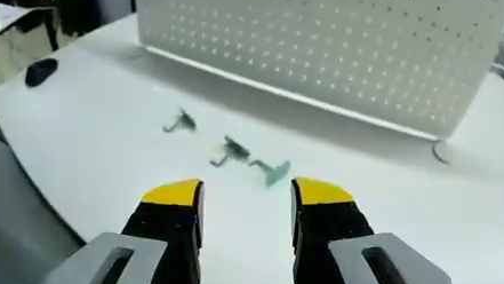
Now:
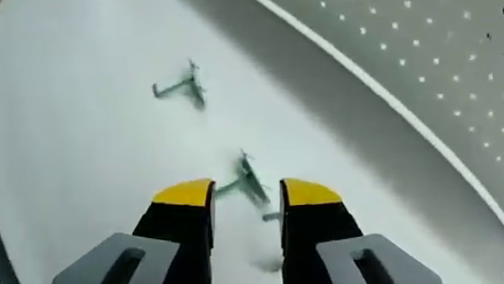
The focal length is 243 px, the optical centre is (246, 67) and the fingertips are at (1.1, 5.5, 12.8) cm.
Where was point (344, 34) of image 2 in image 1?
[274, 74]
